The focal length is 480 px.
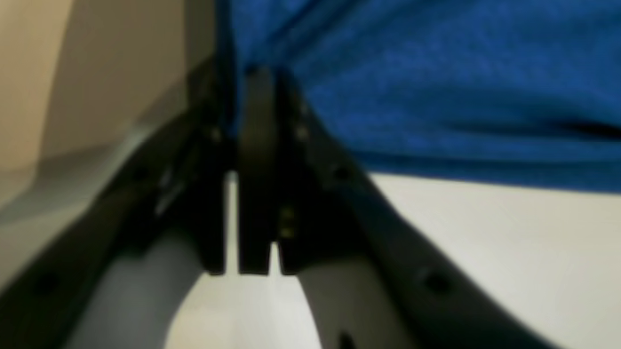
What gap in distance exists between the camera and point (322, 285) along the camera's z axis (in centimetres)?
9.3

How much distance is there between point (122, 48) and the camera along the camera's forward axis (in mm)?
127

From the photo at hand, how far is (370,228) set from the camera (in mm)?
75

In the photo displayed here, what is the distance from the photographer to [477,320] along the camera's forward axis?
6.2cm

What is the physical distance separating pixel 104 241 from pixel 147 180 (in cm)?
1.7

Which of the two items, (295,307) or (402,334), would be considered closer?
(402,334)

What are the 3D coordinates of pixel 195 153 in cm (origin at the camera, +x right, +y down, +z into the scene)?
(-2.2, -0.4, 9.1)

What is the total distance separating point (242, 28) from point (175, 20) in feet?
0.066

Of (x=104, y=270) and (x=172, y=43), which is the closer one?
(x=104, y=270)

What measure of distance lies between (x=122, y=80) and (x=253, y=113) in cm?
4.9

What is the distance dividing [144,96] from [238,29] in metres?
0.034

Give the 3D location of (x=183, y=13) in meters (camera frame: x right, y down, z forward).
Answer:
(-0.038, -0.047, 0.135)

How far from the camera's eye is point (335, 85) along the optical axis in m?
0.151

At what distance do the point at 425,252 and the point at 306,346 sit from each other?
0.093m

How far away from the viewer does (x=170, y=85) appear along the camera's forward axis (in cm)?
13.4

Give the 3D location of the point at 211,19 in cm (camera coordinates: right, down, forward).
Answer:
(-2.9, -4.6, 13.7)

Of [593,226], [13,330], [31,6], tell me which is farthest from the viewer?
[593,226]

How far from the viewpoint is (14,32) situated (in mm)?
111

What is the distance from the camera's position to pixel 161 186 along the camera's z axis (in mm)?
80

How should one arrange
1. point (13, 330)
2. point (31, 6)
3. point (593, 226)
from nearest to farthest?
point (13, 330) → point (31, 6) → point (593, 226)

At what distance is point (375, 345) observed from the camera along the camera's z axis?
0.072 metres

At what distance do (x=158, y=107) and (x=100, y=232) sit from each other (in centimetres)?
7.0

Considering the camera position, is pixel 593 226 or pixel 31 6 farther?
pixel 593 226
